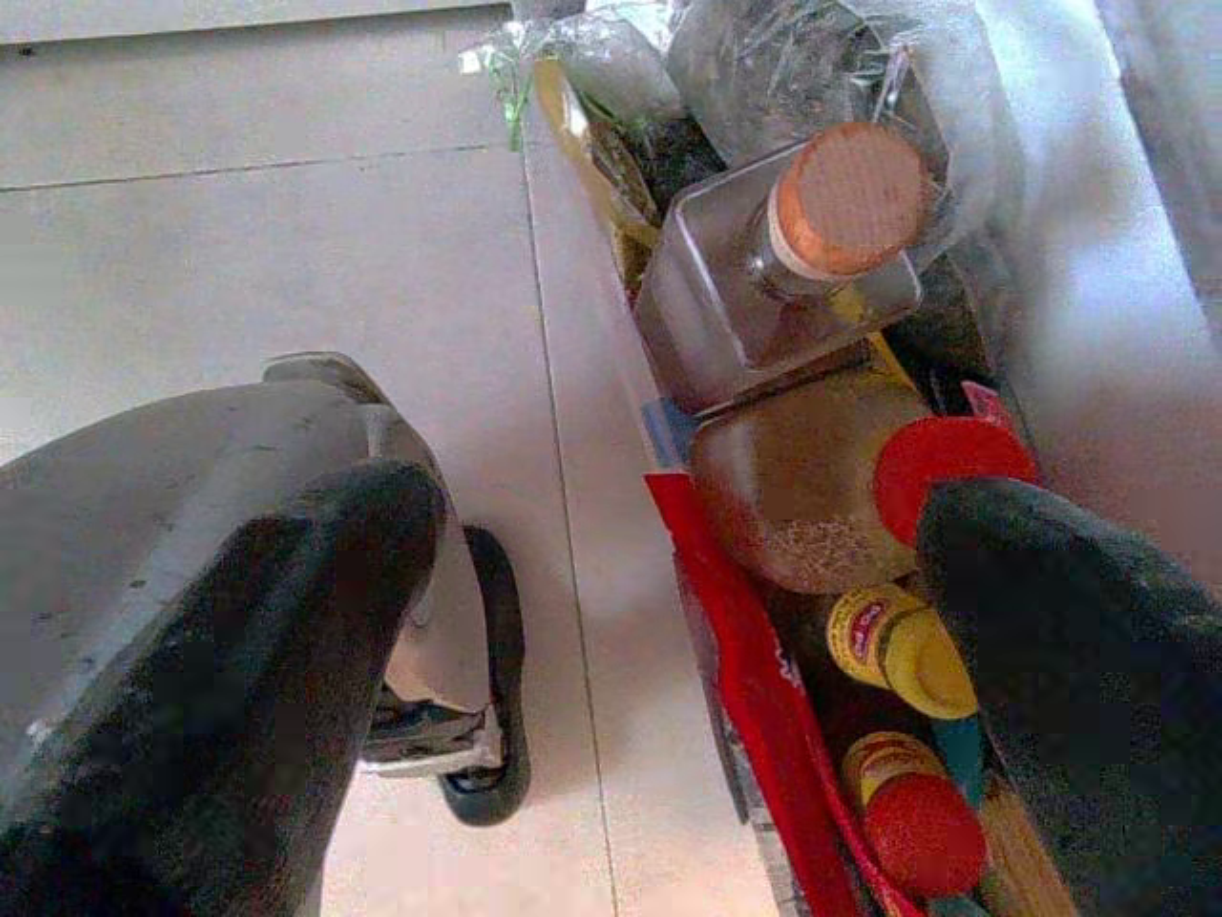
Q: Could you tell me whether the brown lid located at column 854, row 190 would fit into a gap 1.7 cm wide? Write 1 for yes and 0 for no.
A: 0
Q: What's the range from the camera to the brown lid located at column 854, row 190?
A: The camera depth at the brown lid located at column 854, row 190 is 15.2 cm.
